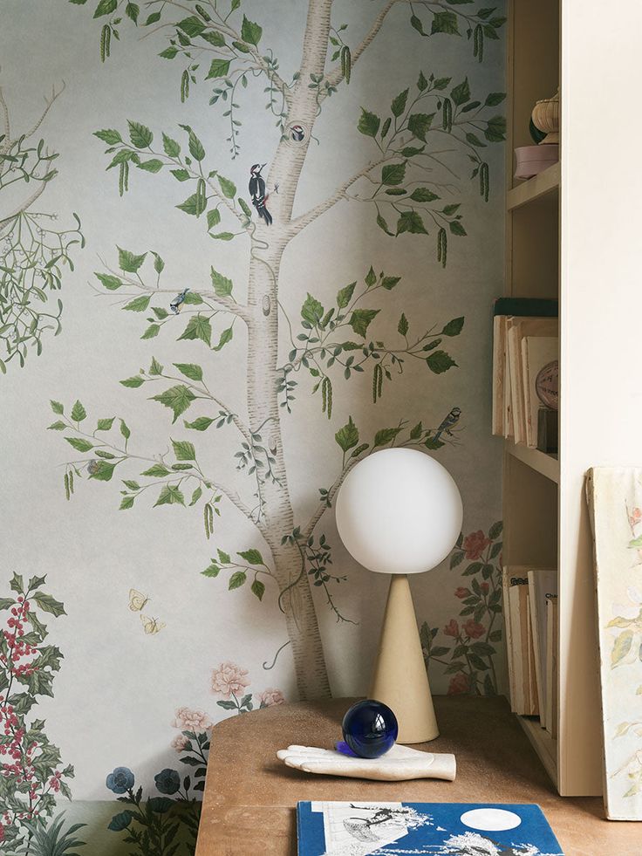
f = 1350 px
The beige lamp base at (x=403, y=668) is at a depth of 203 centimeters.
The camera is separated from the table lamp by 197 centimeters.
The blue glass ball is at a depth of 190 centimeters.
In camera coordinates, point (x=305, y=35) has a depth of 218 centimeters.
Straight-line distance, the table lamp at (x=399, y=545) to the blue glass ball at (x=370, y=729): 26 centimeters.
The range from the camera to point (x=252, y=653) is 224 centimeters.
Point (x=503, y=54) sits 219 centimeters from the camera.
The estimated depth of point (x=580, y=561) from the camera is 180 centimeters.
